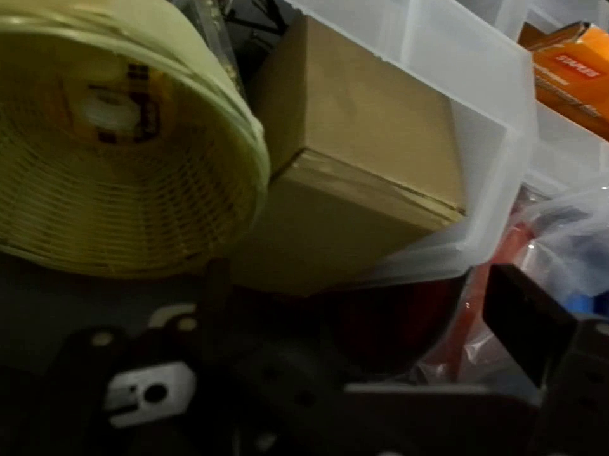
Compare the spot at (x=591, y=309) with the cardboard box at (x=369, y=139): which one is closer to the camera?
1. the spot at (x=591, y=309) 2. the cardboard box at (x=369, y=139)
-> 2
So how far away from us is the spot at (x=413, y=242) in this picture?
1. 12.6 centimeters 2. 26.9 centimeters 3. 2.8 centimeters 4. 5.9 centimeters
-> 2
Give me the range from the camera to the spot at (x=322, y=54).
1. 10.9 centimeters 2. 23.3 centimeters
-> 2
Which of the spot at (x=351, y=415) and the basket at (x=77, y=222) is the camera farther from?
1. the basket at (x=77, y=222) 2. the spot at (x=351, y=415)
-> 1
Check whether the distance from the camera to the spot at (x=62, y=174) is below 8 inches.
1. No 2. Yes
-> 1
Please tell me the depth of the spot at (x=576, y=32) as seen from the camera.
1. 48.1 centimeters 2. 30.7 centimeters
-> 2
